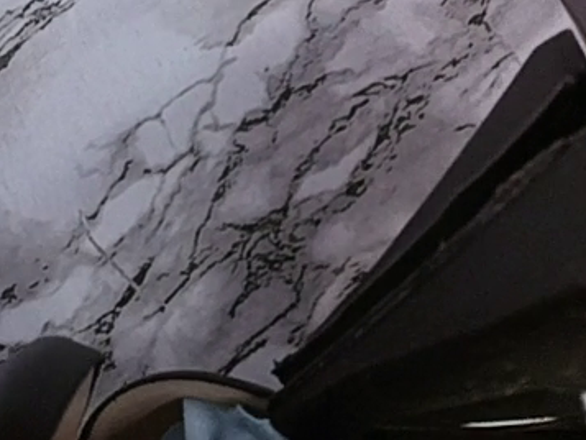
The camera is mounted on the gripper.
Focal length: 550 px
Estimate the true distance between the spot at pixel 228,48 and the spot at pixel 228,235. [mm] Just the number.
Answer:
45
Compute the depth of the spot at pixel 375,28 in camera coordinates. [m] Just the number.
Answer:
0.128
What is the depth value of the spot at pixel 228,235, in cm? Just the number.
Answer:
12.2
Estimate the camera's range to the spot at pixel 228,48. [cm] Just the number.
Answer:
12.9
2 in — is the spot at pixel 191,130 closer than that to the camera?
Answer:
no
